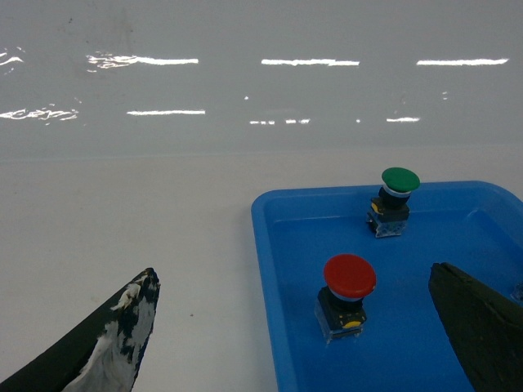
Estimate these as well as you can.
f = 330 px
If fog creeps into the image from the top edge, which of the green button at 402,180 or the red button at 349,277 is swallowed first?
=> The green button.
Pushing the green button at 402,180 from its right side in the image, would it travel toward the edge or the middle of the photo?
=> The middle.
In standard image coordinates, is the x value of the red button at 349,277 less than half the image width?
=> No.
